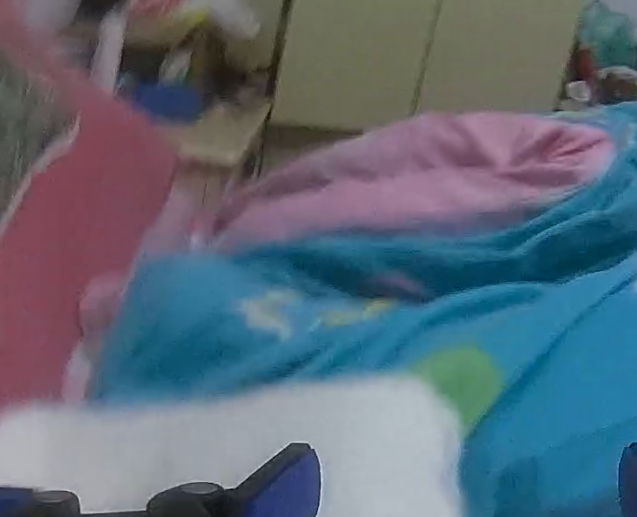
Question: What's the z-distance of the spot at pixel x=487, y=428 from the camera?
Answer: 271 millimetres

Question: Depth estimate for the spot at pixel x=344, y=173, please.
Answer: 506 millimetres

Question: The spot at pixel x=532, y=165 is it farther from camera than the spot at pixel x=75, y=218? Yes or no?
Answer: no

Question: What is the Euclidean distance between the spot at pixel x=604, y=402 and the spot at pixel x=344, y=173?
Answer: 287 millimetres

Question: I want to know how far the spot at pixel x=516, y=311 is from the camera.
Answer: 313 millimetres

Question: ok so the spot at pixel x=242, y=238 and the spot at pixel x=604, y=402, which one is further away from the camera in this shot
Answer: the spot at pixel x=242, y=238

